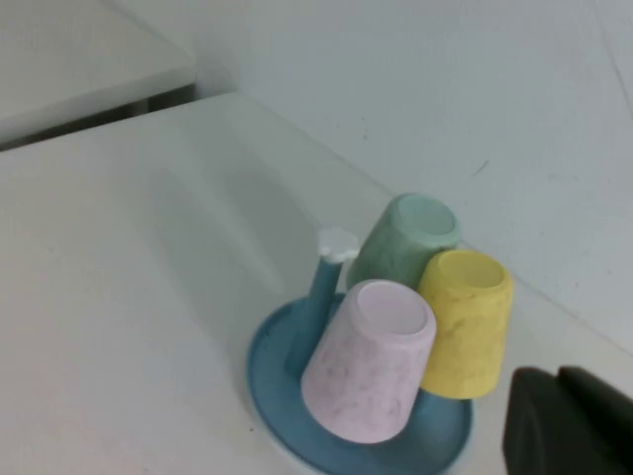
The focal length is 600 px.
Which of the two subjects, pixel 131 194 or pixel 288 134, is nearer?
pixel 131 194

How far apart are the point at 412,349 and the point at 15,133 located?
565 millimetres

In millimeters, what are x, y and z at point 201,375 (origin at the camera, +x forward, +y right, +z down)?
(460, -87, 96)

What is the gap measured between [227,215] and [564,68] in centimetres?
34.3

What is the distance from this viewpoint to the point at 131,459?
0.398 m

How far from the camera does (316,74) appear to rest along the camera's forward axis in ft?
2.396

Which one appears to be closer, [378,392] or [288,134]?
[378,392]

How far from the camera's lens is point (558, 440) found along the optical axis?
87 mm

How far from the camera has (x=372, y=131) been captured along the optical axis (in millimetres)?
710

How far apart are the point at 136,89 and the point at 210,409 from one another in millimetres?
520

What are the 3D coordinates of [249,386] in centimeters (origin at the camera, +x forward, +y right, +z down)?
(45.6, -4.9, 10.3)

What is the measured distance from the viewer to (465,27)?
1.894ft

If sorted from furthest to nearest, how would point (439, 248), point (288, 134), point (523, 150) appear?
point (288, 134), point (523, 150), point (439, 248)

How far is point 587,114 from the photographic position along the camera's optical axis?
1.756 feet

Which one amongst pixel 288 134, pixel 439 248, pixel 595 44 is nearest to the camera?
pixel 439 248

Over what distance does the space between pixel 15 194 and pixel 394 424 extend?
41.8 cm

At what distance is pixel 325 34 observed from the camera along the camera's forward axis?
0.695m

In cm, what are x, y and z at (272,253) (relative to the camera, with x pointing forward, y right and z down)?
(58.8, -4.1, 0.3)

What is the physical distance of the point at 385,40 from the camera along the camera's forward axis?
64.4 cm

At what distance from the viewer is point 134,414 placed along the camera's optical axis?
0.423 metres

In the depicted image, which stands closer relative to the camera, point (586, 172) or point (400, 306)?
point (400, 306)

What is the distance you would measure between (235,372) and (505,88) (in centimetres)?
36.5

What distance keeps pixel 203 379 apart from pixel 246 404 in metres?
0.039
